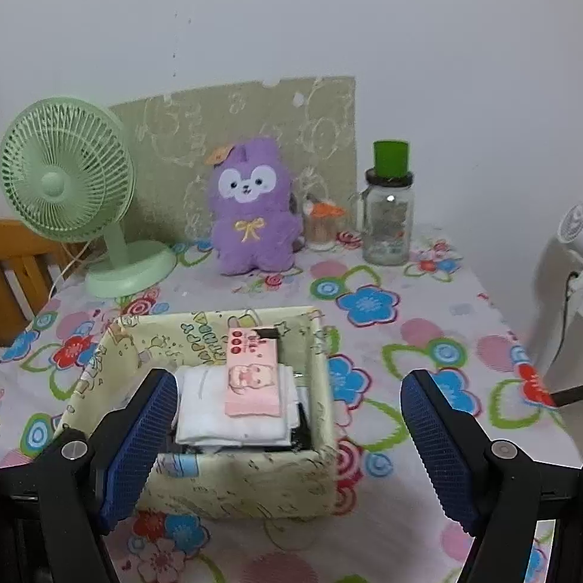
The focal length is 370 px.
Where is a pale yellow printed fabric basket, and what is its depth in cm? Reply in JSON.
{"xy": [236, 482], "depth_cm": 20.4}
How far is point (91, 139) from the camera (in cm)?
38.9
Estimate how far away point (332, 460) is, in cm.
19.7
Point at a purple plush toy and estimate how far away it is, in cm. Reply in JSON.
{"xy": [255, 229], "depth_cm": 54.2}
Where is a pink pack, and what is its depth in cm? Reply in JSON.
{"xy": [252, 353], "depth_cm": 28.5}
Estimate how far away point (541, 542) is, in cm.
18.1
